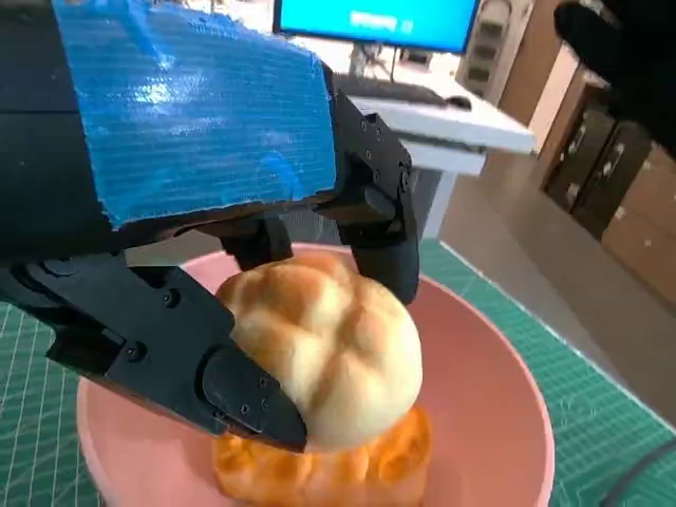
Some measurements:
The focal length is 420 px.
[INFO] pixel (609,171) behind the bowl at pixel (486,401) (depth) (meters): 2.139
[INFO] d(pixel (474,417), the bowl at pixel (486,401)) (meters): 0.010
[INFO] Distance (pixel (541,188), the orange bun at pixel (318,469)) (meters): 3.312
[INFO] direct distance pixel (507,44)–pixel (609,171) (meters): 2.078
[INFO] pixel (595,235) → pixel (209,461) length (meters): 2.736
